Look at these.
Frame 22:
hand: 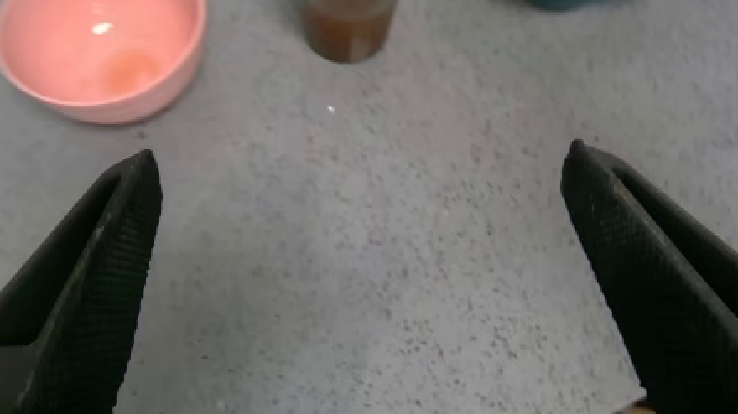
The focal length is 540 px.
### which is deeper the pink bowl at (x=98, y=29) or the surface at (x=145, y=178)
the pink bowl at (x=98, y=29)

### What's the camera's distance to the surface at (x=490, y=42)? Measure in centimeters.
46.6 cm

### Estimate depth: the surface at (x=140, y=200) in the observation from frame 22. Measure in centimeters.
10.6 cm

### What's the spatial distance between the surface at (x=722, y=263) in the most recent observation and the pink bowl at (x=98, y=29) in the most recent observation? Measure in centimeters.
44.5 cm

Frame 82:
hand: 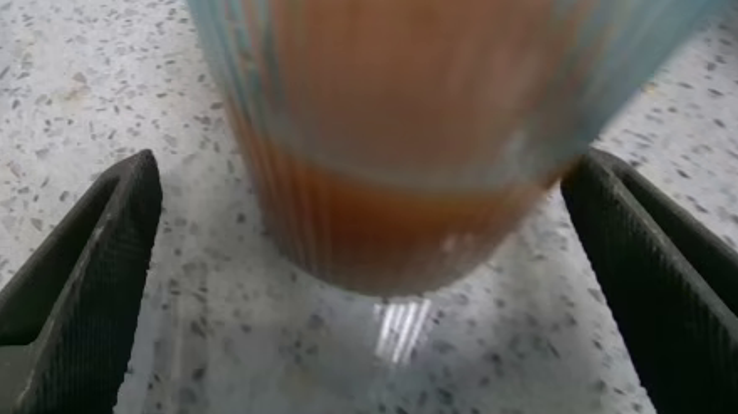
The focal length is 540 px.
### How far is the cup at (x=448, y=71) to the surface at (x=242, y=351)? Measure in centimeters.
8.8 cm

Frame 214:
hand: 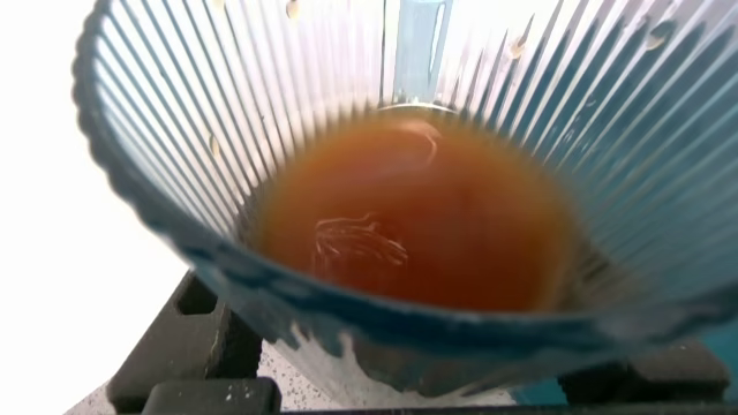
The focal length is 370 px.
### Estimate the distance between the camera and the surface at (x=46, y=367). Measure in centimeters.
33.2 cm

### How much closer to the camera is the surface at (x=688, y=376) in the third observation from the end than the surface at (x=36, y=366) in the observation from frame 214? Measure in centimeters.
23.9 cm

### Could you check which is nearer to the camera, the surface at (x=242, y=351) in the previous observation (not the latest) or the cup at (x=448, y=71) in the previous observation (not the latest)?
the cup at (x=448, y=71) in the previous observation (not the latest)

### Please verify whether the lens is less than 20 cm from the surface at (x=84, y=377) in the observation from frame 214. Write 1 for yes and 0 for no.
0

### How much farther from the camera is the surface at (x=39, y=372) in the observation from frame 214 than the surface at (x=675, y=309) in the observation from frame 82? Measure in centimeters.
24.2 cm

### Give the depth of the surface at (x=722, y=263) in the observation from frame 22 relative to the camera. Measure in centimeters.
9.0 cm

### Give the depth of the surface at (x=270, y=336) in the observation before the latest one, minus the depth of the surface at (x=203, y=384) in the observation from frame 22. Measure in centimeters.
-21.9 cm

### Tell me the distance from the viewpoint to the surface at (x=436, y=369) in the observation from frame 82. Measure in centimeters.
12.8 cm

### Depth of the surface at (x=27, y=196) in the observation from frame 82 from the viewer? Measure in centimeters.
14.1 cm

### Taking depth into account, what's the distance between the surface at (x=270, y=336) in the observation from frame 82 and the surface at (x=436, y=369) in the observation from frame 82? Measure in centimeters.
3.9 cm

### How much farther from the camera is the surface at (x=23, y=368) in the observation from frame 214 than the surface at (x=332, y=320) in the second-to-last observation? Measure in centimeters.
18.9 cm

